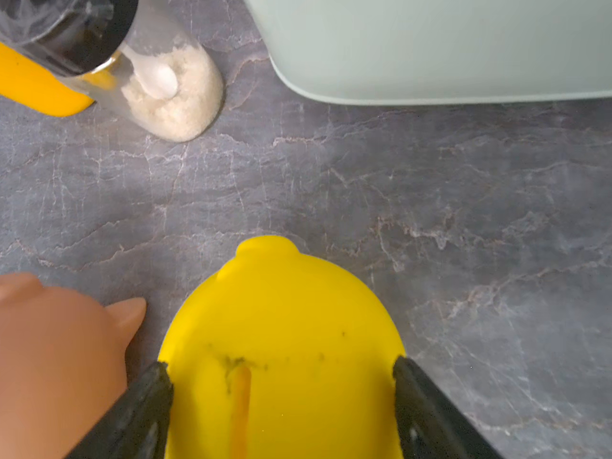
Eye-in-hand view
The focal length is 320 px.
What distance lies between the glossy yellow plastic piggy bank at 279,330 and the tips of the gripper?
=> 13 mm
